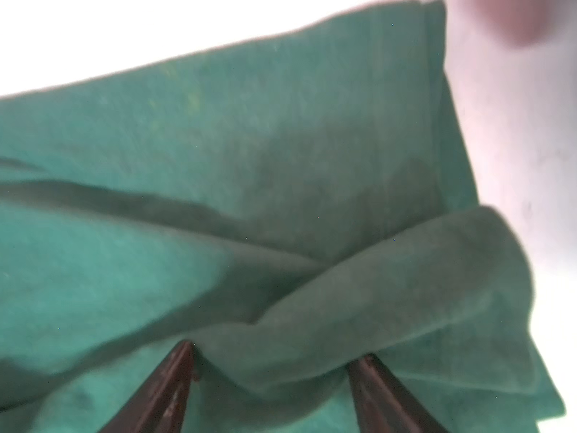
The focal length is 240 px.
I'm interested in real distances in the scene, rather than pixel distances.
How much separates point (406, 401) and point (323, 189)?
76 mm

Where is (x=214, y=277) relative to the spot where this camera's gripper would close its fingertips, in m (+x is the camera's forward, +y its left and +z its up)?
(0.014, 0.025, 0.024)

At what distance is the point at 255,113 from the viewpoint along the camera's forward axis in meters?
0.115

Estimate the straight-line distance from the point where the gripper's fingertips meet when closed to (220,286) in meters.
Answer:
0.034

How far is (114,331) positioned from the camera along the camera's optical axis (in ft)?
0.352

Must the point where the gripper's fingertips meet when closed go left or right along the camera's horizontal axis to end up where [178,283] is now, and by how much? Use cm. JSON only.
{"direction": "left", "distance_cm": 4.2}

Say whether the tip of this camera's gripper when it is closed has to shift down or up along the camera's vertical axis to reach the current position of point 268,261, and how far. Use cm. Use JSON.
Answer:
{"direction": "up", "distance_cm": 3.1}

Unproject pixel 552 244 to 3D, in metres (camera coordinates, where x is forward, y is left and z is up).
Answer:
(0.118, -0.116, -0.011)

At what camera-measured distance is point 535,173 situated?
0.391 ft

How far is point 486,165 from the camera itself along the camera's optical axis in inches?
4.70

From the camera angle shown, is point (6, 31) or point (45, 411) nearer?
point (45, 411)

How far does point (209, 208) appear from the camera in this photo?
0.370 feet

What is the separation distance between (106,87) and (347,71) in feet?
0.392

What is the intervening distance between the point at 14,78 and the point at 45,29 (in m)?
0.031

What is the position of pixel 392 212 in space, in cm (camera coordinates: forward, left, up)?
(11.4, -4.6, 0.2)

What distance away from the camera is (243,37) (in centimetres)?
12.1

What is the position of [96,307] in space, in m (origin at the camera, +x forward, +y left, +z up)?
(0.107, 0.090, -0.040)

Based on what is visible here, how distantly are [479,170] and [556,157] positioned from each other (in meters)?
0.033

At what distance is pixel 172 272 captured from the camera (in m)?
0.108

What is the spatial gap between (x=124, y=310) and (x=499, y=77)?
0.202 meters

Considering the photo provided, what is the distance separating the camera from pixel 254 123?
0.115 m

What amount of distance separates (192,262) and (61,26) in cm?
14.2

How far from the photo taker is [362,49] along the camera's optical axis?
114 millimetres
